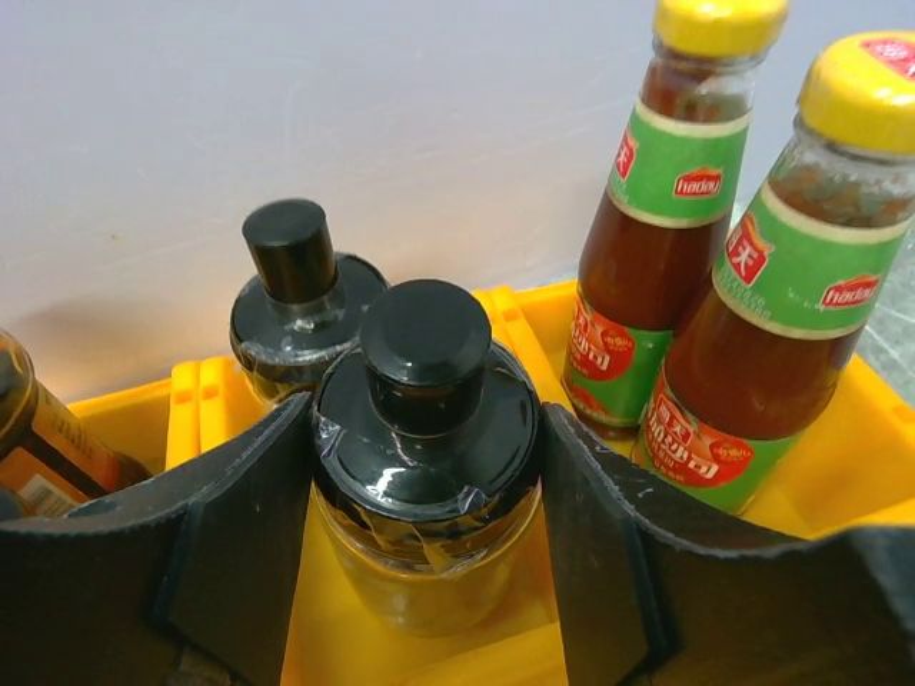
Relative to the end effector, the small dark bottle located at (296, 313) falls on the left.
The side-to-side move that centers the gripper on the black cap located at (288, 235) is 1.7 inches to the left.
The approach depth from the fingertips to the black cap located at (288, 235) is about 1.8 inches.
In the gripper's forward direction, the gap from the tips to the small dark bottle located at (296, 313) measures 1.5 inches.
